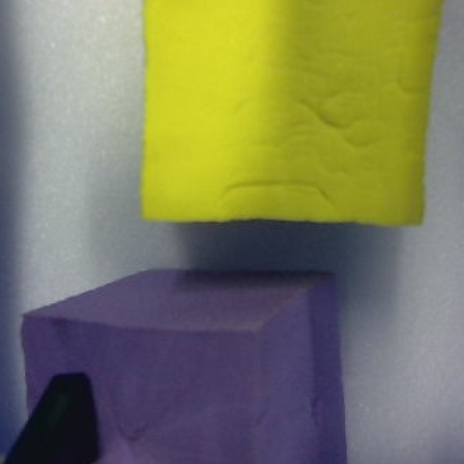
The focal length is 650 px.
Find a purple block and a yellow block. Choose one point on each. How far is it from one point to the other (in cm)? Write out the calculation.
Purple block: at (185, 383), depth ~ 12.7 cm
Yellow block: at (290, 80), depth ~ 12.9 cm
Offset across the image ~ 6.3 cm
Depth offset = 12.9 - 12.7 = 0.2 cm
Total distance = sqrt(offset across the image**2 + depth offset**2) = sqrt(6.3**2 + 0.2**2) = 6.3 cm
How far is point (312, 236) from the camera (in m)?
0.197
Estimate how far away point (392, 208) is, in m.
0.133
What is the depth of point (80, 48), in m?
0.185
